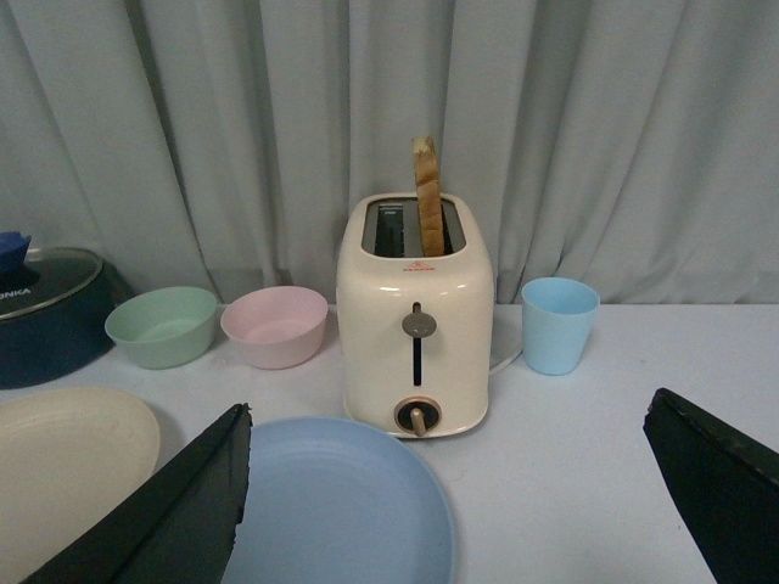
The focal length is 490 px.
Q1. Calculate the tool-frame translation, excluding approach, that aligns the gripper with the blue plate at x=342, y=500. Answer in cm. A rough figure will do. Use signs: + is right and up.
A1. [-5, -26]

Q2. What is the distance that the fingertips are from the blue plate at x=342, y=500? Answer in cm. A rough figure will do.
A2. 31

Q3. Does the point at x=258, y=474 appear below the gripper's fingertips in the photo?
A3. Yes

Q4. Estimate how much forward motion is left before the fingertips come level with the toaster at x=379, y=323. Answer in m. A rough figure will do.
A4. 0.23

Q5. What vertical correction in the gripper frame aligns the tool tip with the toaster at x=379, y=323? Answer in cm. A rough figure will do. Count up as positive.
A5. -13

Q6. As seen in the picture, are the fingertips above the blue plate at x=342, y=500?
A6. Yes

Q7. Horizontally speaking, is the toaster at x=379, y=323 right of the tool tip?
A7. No

